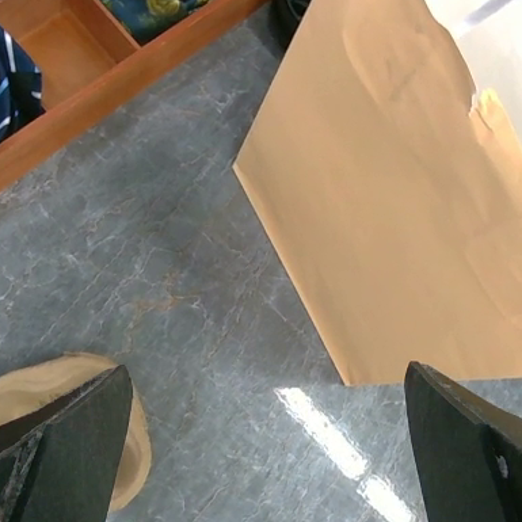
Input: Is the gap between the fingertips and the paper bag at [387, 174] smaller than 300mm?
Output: Yep.
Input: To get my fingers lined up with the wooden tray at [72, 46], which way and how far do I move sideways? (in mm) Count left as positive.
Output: 159
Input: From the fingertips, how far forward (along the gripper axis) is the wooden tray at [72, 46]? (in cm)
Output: 35.6
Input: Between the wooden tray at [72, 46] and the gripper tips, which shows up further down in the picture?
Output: The gripper tips.
